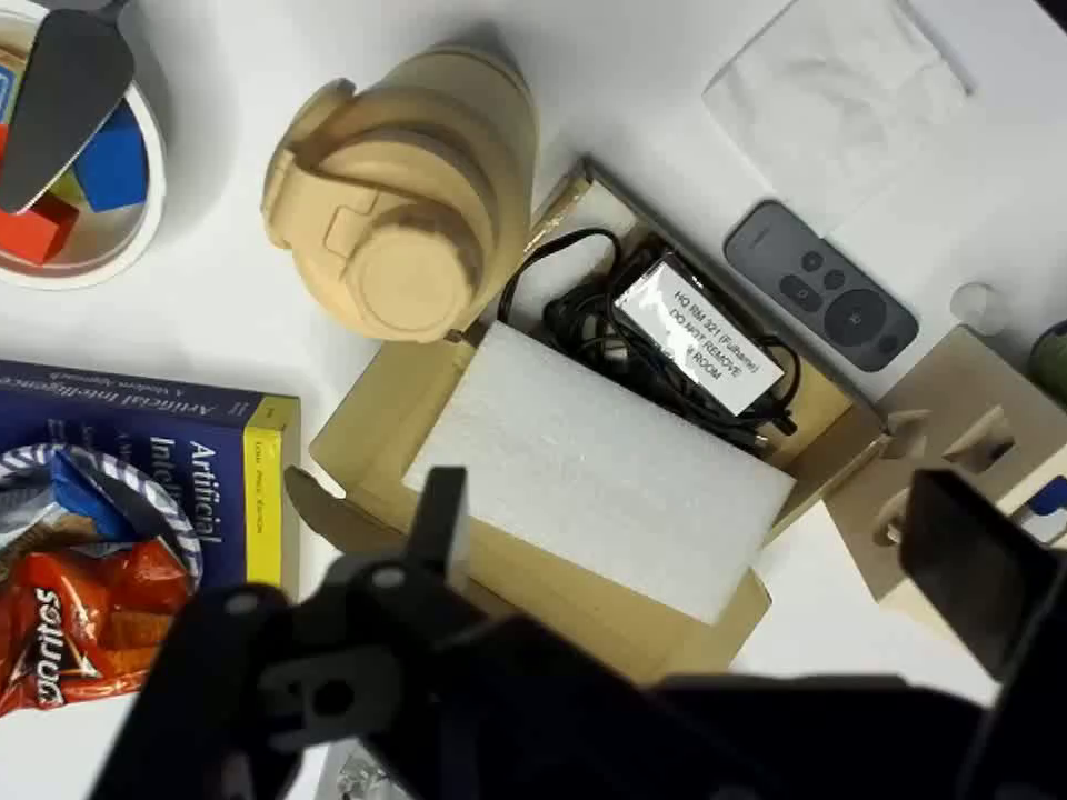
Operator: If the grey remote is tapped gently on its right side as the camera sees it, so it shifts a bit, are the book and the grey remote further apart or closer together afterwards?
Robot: closer together
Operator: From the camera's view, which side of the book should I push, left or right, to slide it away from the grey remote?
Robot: right
